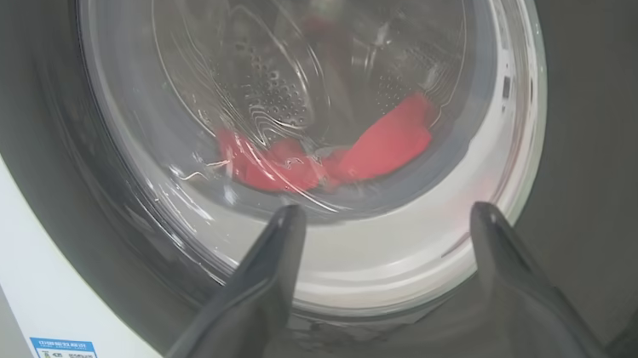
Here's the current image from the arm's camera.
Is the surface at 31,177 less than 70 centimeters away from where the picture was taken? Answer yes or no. Yes
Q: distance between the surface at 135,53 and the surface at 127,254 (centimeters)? About 16.5 centimeters
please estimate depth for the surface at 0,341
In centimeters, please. About 64.3 centimeters
